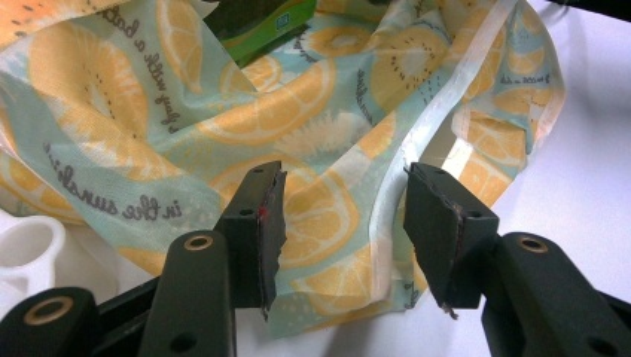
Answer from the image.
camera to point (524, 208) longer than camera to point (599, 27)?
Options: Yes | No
No
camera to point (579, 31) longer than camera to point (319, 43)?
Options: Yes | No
Yes
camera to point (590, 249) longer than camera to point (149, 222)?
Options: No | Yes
Yes
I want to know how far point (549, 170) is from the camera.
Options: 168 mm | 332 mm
168 mm
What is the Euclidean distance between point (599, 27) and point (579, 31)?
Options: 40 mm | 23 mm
23 mm
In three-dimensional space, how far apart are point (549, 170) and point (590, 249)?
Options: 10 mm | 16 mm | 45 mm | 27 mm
45 mm
